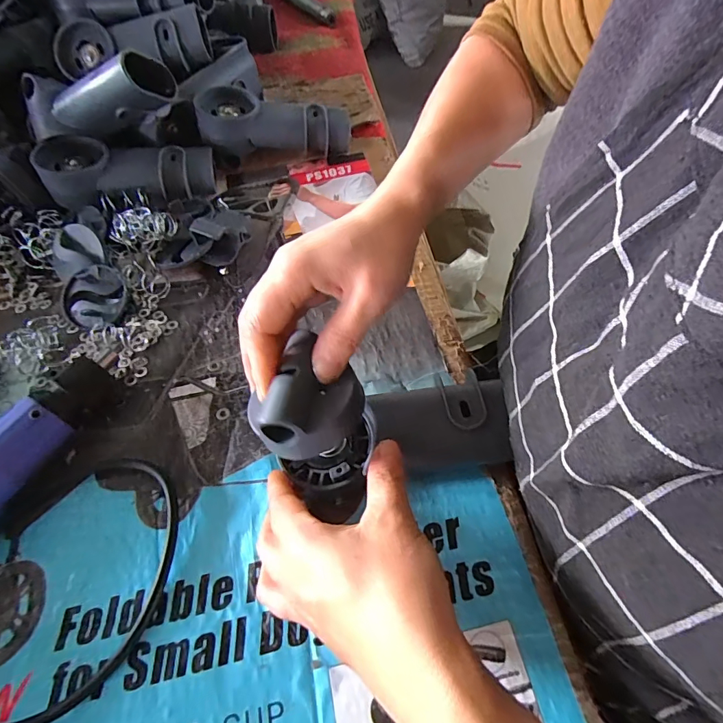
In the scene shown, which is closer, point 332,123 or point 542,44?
point 542,44

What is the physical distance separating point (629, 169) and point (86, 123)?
0.47 meters

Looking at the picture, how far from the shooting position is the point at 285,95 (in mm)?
565

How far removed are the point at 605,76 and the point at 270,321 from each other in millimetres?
189

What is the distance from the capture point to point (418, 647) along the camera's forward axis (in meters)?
0.16

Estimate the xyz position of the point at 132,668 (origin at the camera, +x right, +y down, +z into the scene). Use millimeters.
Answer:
(-128, 172, 236)

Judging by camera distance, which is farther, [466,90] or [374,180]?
[374,180]

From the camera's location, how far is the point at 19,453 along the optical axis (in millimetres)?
279

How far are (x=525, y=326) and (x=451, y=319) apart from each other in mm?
140

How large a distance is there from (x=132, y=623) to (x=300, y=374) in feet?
0.59

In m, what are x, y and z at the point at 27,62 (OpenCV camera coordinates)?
(-0.379, -0.339, 0.478)

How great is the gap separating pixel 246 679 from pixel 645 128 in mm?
329

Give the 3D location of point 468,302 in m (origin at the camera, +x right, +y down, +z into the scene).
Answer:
(0.283, -0.156, 1.113)

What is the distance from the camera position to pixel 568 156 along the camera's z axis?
0.712 feet

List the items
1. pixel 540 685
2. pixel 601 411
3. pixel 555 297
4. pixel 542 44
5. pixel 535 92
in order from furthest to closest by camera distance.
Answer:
1. pixel 535 92
2. pixel 542 44
3. pixel 540 685
4. pixel 555 297
5. pixel 601 411

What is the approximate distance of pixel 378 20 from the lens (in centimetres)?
223.9

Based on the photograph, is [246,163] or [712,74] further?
[246,163]

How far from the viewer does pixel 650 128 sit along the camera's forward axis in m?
0.17

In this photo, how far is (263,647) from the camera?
24.3 cm

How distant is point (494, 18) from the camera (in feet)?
0.92

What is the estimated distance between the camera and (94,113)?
39.7cm

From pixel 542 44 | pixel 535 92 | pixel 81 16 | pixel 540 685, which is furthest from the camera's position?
pixel 81 16

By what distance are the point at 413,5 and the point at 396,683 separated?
271.4 cm
